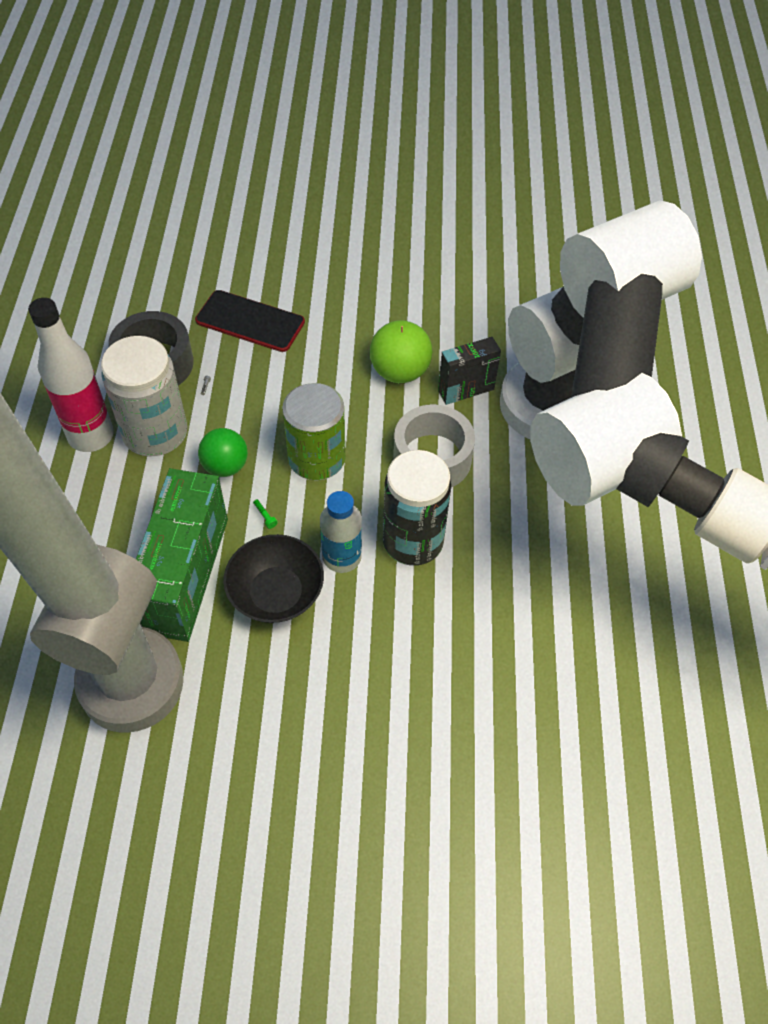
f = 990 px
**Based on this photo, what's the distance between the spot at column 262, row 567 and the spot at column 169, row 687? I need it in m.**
My estimate is 0.19m.

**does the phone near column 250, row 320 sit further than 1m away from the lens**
yep

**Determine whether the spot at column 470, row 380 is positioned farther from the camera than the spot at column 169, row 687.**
yep

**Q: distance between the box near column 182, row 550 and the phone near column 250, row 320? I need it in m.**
Looks like 0.44m.

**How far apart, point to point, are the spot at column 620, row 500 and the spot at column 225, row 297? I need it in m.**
They're about 0.62m apart.

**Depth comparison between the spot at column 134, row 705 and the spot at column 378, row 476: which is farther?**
The spot at column 378, row 476 is the more distant one.

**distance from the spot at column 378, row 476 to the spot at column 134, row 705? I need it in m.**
About 0.42m, straight-line.

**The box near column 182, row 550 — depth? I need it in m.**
It's roughly 1.09m from the lens.

